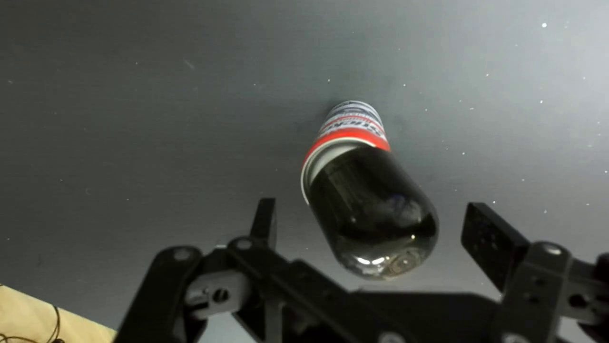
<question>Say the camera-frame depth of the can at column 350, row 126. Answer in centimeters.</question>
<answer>20.4 centimeters</answer>
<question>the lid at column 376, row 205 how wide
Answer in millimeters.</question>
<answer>47 millimeters</answer>
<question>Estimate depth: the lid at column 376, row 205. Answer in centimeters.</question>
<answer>14.4 centimeters</answer>
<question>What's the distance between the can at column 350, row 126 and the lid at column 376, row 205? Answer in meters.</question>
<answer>0.072 meters</answer>
